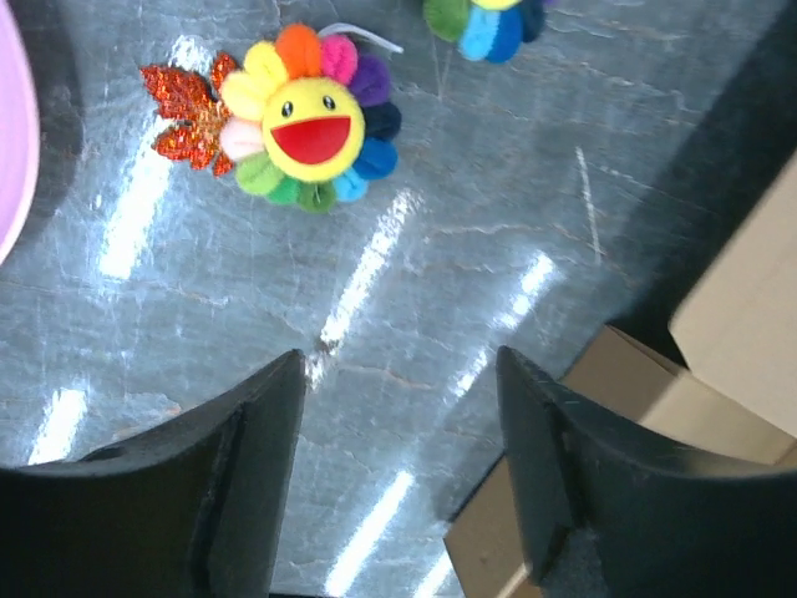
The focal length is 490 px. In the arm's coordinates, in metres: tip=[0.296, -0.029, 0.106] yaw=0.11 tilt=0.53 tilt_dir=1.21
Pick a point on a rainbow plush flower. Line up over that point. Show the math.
Rainbow plush flower: pixel (314, 123)
Going straight down, the gripper lands at: (351, 260)
Offset right in the picture ≈ -0.014 m
Offset up in the picture ≈ 0.064 m
Picture right, in the arm's axes = (cos(yaw), sin(yaw)) = (cos(0.11), sin(0.11)) = (0.994, 0.110)
Picture up, in the arm's axes = (-sin(yaw), cos(yaw)) = (-0.110, 0.994)
Move = offset right · picture right + offset up · picture up = -0.014 · (0.994, 0.110) + 0.064 · (-0.110, 0.994) = (-0.021, 0.062) m
Target = tip + move = (0.296, -0.029) + (-0.021, 0.062) = (0.275, 0.033) m
Distance to move = √((-0.021)² + 0.062²) = 0.065 m
Lined up to begin with (within 0.02 m)? 0.065 ≥ 0.02, so no
